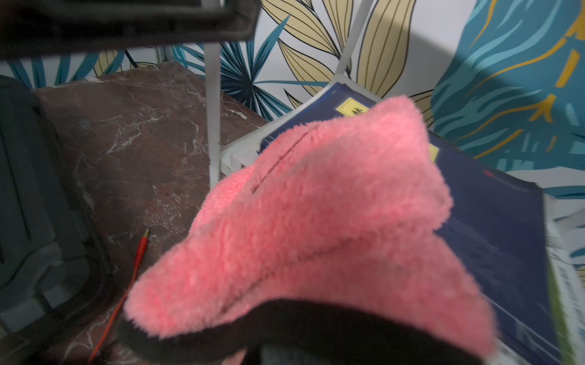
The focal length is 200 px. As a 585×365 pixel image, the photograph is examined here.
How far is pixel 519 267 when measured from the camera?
0.123 meters

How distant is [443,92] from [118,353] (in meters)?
0.537

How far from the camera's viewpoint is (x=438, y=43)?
1.018 feet

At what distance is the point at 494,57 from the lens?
0.949ft

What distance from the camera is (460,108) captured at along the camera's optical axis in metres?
0.336

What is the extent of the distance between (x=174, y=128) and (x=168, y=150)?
0.063 metres

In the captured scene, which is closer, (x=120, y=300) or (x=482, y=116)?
(x=120, y=300)

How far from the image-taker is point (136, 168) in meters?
0.346

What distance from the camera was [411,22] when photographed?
1.031 feet

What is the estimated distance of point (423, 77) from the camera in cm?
33.9

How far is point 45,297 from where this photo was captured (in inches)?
6.61

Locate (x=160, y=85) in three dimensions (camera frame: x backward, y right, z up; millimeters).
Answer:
(-508, -314, 218)

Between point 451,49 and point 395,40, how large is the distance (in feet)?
0.261

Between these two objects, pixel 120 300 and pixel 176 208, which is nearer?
pixel 120 300

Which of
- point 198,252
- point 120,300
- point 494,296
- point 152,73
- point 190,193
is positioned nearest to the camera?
point 198,252

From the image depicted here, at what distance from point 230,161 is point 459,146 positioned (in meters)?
0.403

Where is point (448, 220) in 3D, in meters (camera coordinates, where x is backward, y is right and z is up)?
(-0.135, 0.106, -0.025)
